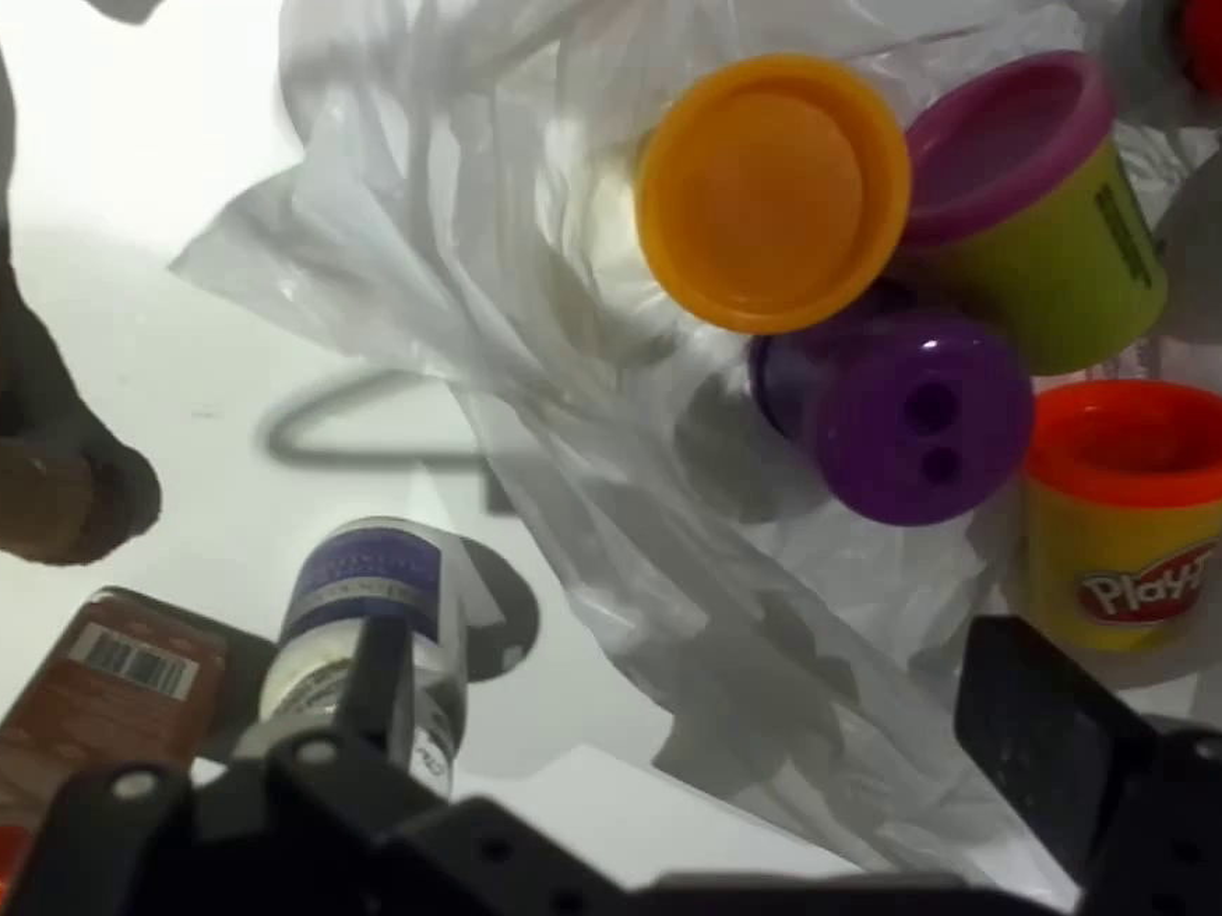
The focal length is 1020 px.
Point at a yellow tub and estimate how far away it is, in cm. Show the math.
Position in the image: (1123, 527)
Opposite edges: (1145, 381), (1145, 651)
Apparent span = 651 - 381 = 270 px
Actual span ~ 6.7 cm
Depth = focal length * actual span / apparent span = 1020 * 6.7 / 270 = 25.3 cm
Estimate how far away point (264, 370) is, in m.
0.261
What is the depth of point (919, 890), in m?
0.096
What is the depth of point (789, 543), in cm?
27.5
